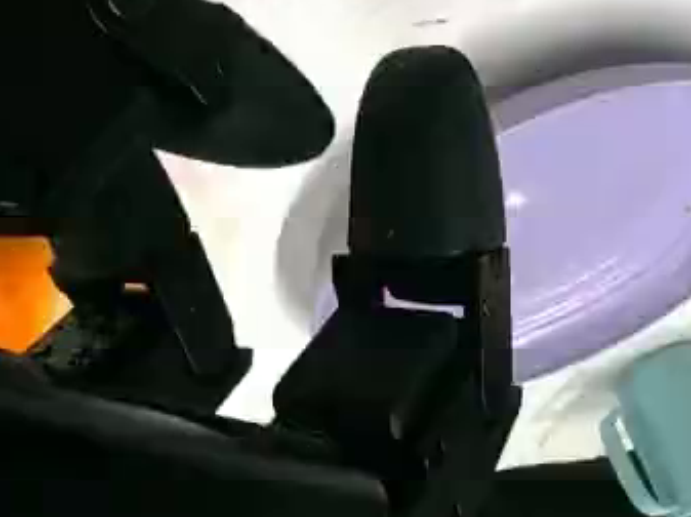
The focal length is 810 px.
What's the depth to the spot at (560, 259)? roughly 13.6 inches
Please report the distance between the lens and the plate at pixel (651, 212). roughly 13.2 inches
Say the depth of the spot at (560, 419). roughly 20.5 inches
